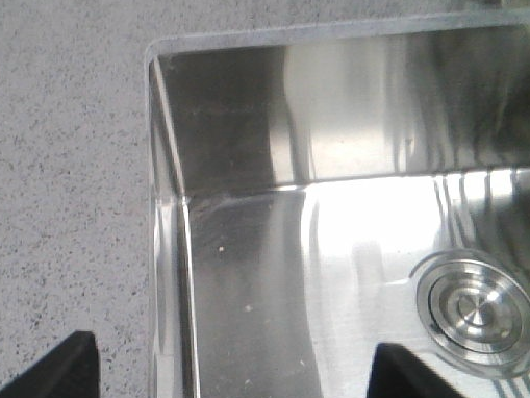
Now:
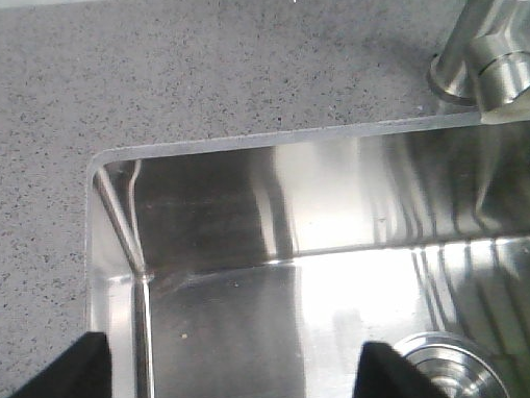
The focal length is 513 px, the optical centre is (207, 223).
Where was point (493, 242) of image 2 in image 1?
[513, 171]
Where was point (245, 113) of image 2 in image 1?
[286, 10]
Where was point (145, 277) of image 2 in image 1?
[184, 199]
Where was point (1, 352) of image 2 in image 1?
[74, 183]
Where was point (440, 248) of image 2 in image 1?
[462, 176]
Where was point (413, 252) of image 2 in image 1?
[435, 180]
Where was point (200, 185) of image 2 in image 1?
[242, 85]
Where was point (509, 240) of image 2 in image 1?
[529, 169]
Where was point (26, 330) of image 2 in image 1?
[95, 167]
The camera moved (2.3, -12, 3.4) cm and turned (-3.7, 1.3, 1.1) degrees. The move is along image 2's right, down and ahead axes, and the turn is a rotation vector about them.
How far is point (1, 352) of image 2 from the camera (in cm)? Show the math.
Same point in image 1: (74, 183)
Lens distortion: small
Corrected for the turn = (74, 183) rotated by (3.7, -1.3, -1.1) degrees = (59, 152)
Shift in y = 152 - 352 = -200 px
Pixels from centre = 152 - 223 = -71 px
Depth = (focal length · move down - pixels from centre · move ahead) / shift = (513 · (-12) - (-71) · 3.4) / (-200) = (-6156 - (-241.4)) / (-200) = -5914.6 / (-200) = 29.6 cm
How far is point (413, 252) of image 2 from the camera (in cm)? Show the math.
Same point in image 1: (435, 180)
Lens distortion: small
Corrected for the turn = (435, 180) rotated by (3.7, -1.3, -1.1) degrees = (422, 143)
Shift in y = 143 - 252 = -109 px
Pixels from centre = 143 - 223 = -80 px
Depth = (focal length · move down - pixels from centre · move ahead) / shift = (513 · (-12) - (-80) · 3.4) / (-109) = (-6156 - (-272)) / (-109) = -5884 / (-109) = 54.0 cm
